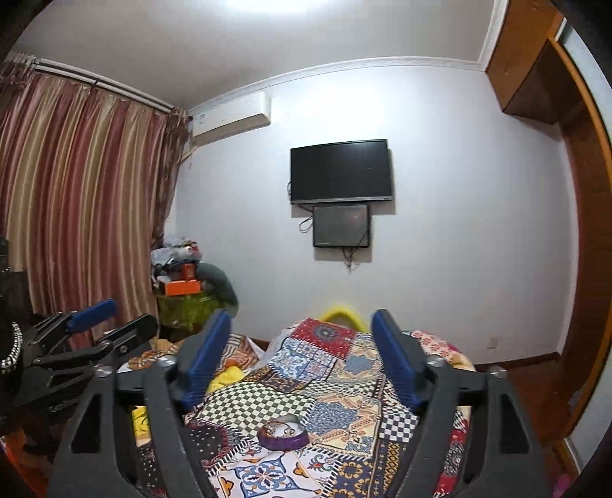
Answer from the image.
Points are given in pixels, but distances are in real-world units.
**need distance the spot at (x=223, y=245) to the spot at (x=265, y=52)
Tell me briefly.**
Estimated: 5.7 feet.

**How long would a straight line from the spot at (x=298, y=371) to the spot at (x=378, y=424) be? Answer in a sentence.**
That's roughly 1.3 feet.

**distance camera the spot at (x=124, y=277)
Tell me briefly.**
Approximately 5.1 feet.

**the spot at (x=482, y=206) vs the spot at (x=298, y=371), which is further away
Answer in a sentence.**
The spot at (x=482, y=206) is the more distant one.

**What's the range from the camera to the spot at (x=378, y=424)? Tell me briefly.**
Approximately 1.3 feet.

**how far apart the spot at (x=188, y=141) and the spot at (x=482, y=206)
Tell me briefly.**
Roughly 9.1 feet.

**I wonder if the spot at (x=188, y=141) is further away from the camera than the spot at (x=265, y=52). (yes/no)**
yes

